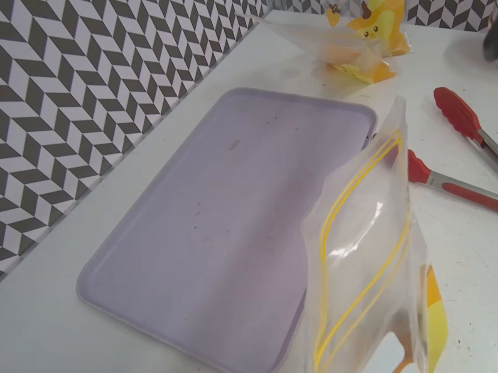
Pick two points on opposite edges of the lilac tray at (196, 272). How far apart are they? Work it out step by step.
Actual size ≈ 38.4 cm
Edge pixels: (168, 344), (291, 94)
Size in pixels = sqrt((291 - 168)^2 + (344 - 94)^2) = 279 px
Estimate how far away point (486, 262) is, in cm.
28.8
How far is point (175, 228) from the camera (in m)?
0.362
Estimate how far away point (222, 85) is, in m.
0.521
